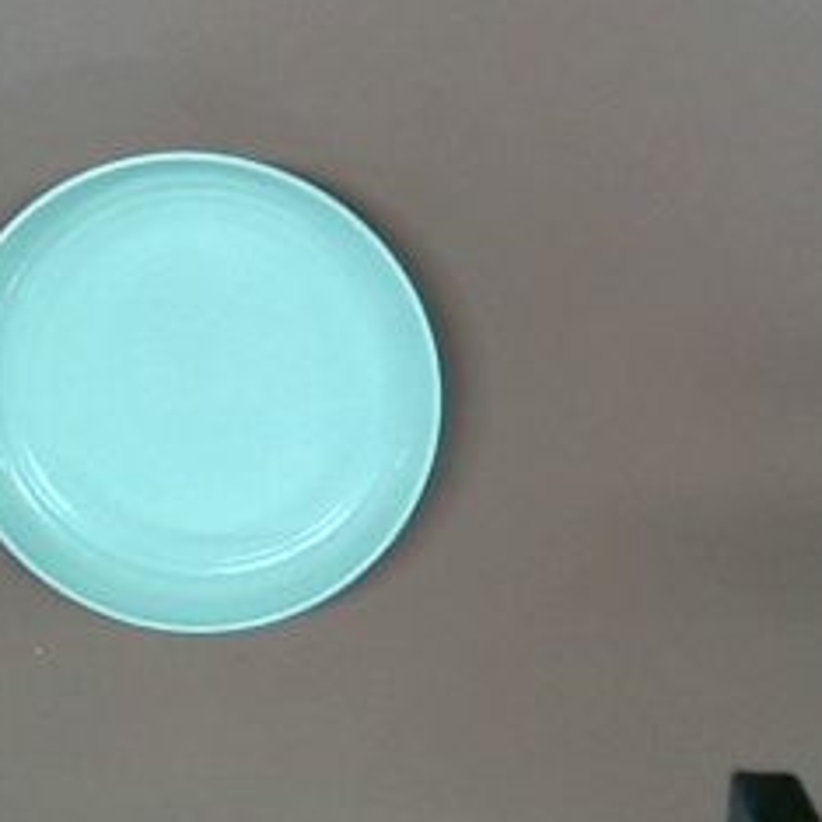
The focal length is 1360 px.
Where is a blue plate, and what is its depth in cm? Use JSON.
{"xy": [194, 358], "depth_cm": 55.9}
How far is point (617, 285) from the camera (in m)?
0.56
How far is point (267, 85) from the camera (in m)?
0.54
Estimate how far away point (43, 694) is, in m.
0.59
